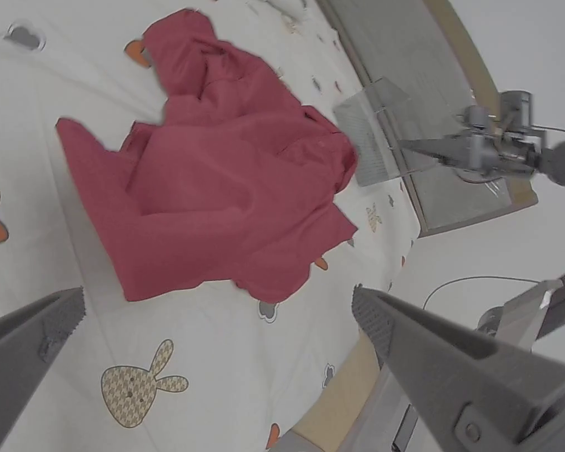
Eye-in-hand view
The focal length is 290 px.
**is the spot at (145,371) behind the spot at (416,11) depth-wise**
no

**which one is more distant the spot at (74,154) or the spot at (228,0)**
spot at (228,0)

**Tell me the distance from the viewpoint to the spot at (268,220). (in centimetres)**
22.3

